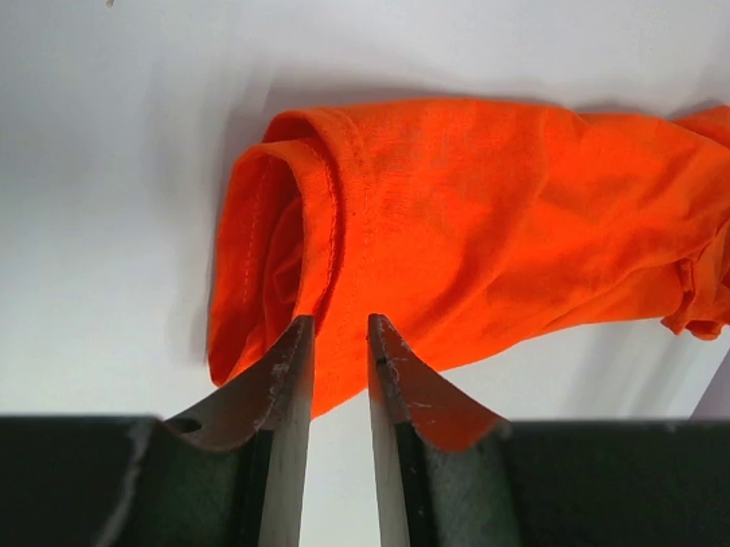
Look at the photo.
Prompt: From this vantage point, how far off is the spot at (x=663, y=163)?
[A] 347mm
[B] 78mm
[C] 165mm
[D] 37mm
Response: A

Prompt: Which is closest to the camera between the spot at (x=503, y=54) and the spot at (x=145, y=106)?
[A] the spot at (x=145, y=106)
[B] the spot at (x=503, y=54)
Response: A

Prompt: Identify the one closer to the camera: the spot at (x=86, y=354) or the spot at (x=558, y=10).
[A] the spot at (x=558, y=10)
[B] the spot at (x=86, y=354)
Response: B

